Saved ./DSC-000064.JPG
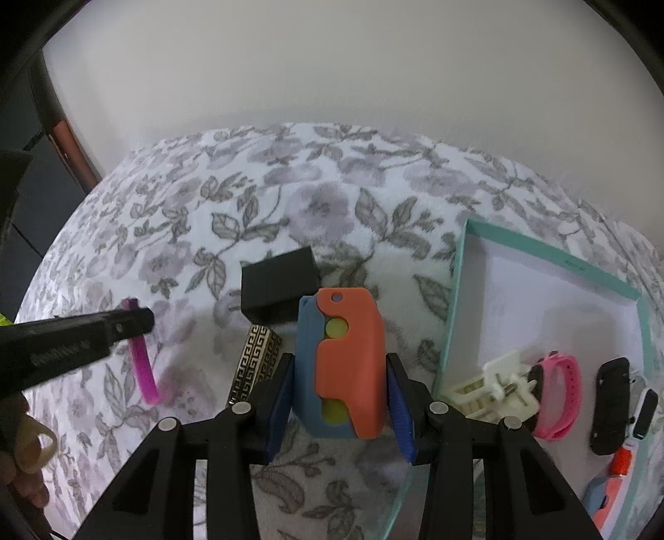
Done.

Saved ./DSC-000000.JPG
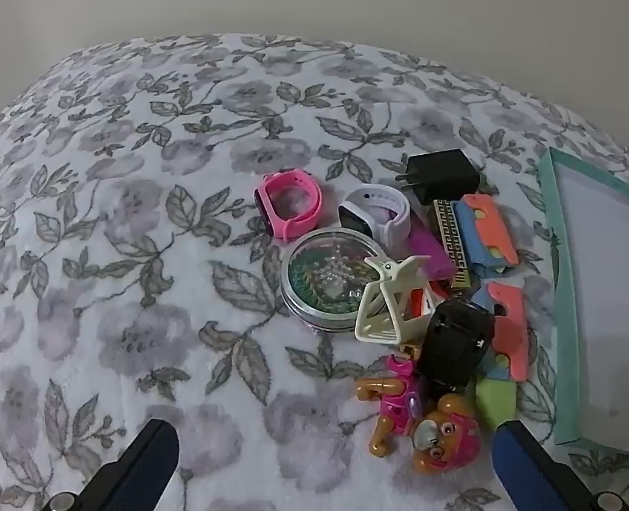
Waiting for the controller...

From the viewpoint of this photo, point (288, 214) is 29 cm away.
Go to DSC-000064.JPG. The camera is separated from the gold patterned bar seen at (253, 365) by 14 cm.
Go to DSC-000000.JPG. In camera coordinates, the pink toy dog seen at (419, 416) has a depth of 18 cm.
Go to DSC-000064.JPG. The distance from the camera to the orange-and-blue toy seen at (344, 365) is 10 cm.
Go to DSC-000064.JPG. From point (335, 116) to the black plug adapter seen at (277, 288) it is 31 cm.
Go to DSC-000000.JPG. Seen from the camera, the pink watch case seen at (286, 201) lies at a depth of 30 cm.
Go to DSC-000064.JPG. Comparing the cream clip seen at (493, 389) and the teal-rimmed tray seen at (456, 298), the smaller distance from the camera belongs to the cream clip.
